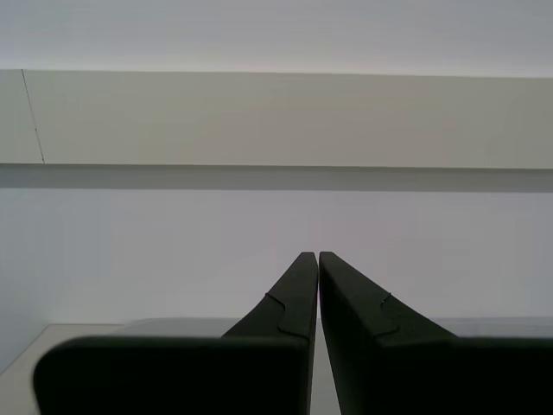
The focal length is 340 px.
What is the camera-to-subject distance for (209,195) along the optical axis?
1.709 ft

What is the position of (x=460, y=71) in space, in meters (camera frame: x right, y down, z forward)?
(0.234, -0.185, 0.448)

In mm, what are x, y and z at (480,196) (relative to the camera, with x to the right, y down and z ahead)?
(310, -22, 535)

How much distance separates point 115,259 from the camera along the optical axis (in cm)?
55.6

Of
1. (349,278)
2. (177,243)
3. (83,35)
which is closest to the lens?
(349,278)

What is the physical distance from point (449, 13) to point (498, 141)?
0.177 m

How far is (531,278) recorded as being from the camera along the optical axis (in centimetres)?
59.5

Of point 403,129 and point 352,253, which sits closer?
point 403,129

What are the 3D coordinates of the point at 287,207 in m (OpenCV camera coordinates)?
(0.003, -0.004, 0.534)

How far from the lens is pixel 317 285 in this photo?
81 mm

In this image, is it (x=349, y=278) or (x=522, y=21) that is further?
(x=522, y=21)

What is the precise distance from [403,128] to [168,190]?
1.138ft

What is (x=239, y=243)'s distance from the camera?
0.556 m

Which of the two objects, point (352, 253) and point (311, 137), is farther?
point (352, 253)

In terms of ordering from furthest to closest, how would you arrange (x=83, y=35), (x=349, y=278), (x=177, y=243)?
1. (x=177, y=243)
2. (x=83, y=35)
3. (x=349, y=278)

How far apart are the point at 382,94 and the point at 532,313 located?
51.4 cm

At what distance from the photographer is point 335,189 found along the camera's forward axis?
524 mm

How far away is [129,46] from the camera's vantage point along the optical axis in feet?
1.407

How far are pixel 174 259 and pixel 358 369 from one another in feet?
1.760

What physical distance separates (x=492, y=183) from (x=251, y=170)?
1.233 feet

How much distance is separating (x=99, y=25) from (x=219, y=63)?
0.154 m

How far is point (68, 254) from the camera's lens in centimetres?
54.8

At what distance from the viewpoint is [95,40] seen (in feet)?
1.396
